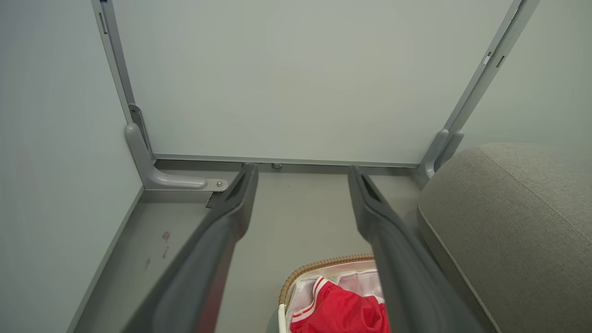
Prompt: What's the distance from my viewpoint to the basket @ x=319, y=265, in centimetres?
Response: 40.3 cm

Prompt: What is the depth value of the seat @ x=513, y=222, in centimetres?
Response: 38.6 cm

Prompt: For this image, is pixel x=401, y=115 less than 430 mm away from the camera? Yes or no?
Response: No

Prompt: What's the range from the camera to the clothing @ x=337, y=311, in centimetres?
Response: 34.7 cm

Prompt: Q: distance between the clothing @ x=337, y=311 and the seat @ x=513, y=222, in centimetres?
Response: 35.0 cm

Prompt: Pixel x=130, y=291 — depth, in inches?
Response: 17.7 in

